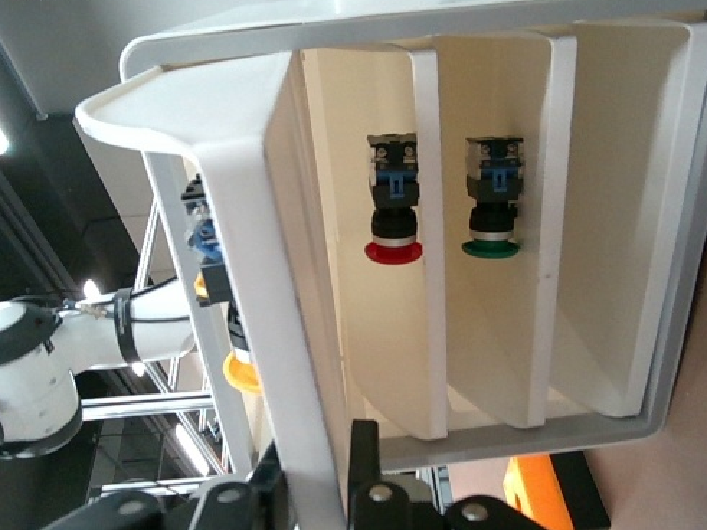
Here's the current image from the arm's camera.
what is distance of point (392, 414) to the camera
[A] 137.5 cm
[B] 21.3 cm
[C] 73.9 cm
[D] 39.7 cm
[D]
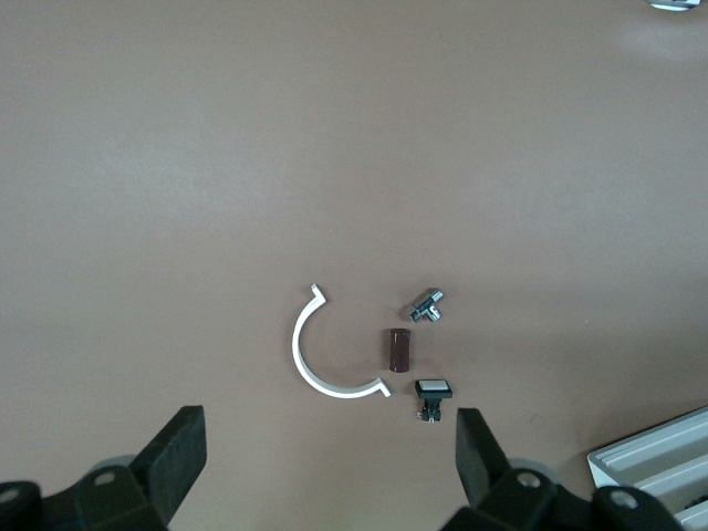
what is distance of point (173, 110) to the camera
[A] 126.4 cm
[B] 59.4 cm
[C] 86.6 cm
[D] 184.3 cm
[B]
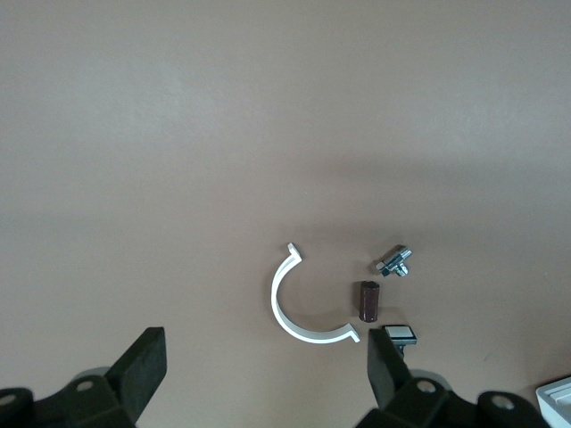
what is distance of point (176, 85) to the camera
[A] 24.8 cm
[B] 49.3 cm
[B]
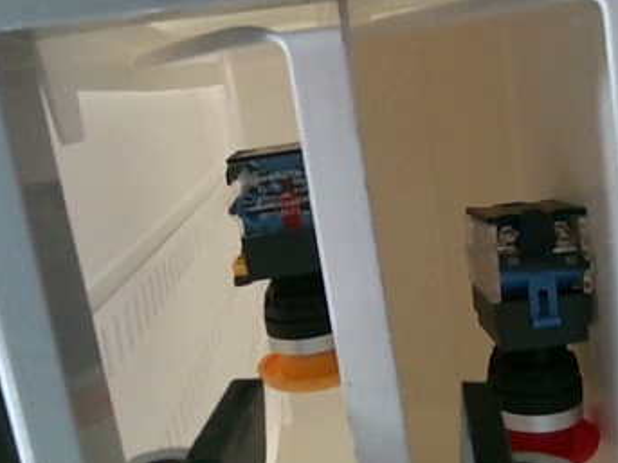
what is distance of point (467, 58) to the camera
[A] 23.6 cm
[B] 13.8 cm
[A]
